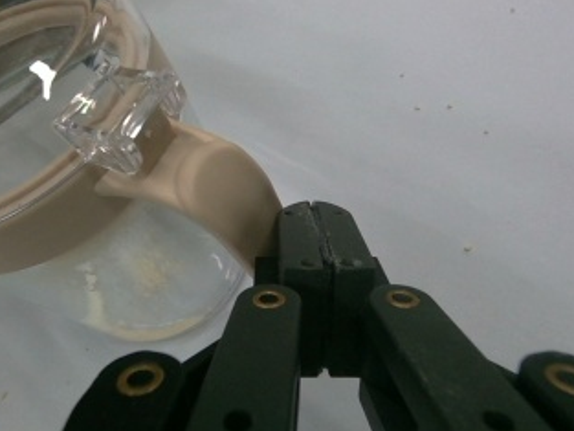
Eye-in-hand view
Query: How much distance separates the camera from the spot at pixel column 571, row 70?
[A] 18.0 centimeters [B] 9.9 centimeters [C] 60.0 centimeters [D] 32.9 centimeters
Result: [A] 18.0 centimeters
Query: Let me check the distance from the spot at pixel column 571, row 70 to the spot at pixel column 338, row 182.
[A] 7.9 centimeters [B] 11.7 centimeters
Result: [B] 11.7 centimeters
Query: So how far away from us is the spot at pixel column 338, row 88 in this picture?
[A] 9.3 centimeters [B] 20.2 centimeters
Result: [B] 20.2 centimeters
